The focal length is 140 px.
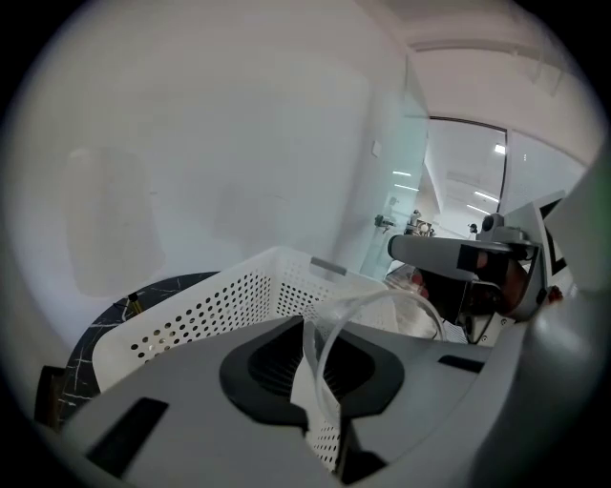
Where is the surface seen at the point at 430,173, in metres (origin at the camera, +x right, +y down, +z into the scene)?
(2.479, -1.431, 2.184)

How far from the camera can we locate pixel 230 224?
48.1cm

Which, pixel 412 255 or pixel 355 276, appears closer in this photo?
pixel 412 255

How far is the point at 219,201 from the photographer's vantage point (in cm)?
42.7

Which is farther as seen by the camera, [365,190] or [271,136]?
[365,190]

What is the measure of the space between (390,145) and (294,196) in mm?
903

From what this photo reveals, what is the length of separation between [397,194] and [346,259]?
0.688 metres

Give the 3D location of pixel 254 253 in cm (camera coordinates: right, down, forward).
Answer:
(-21.6, 3.3, 58.4)

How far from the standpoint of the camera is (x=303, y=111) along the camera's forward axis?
448 millimetres

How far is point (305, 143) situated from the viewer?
1.693 ft

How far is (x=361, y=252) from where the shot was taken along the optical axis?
3.300 ft

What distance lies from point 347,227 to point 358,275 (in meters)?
0.671

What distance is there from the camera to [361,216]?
0.964 meters

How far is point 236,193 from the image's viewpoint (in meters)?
0.451

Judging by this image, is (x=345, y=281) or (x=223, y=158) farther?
(x=223, y=158)

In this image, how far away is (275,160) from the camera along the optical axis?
18.99 inches

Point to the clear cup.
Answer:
(316,368)

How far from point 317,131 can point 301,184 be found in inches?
9.75
